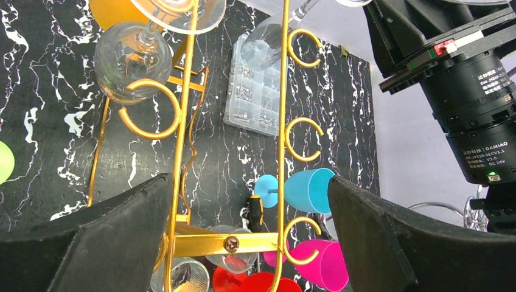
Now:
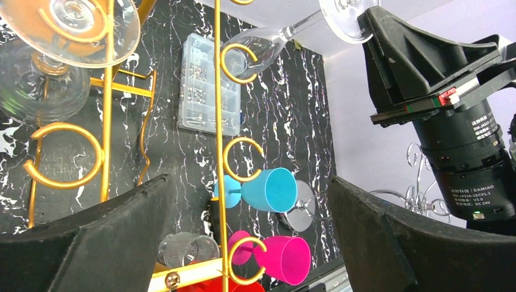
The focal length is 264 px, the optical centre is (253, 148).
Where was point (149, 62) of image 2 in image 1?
[202, 60]
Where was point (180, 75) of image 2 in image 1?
[229, 73]
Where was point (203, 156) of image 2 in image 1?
[246, 153]
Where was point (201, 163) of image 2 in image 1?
[243, 161]
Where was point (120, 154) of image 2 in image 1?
[169, 144]
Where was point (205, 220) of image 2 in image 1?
[243, 217]
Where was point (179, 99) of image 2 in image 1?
[227, 96]
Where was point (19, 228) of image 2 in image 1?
[79, 202]
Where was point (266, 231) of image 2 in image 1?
[303, 236]
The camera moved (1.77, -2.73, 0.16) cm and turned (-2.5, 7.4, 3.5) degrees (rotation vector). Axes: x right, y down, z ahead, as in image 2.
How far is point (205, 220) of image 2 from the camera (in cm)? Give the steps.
Same point in image 1: (243, 217)
Lens distortion: small
Corrected for the turn = (243, 217) rotated by (2.5, -7.4, -3.5) degrees = (213, 207)
Shift in y = 207 - 220 = -13 px
Pixels from centre = 207 - 148 = 59 px
Depth = (focal length * move down - pixels from centre * move ahead) / shift = (264 * (-2.73) - 59 * 0.16) / (-13) = (-720.72 - 9.44) / (-13) = -730.16 / (-13) = 56.2 cm
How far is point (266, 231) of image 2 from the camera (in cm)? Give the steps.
Same point in image 1: (303, 236)
Lens distortion: small
Corrected for the turn = (303, 236) rotated by (2.5, -7.4, -3.5) degrees = (273, 220)
Shift in y = 220 - 231 = -11 px
Pixels from centre = 220 - 148 = 72 px
Depth = (focal length * move down - pixels from centre * move ahead) / shift = (264 * (-2.73) - 72 * 0.16) / (-11) = (-720.72 - 11.52) / (-11) = -732.24 / (-11) = 66.6 cm
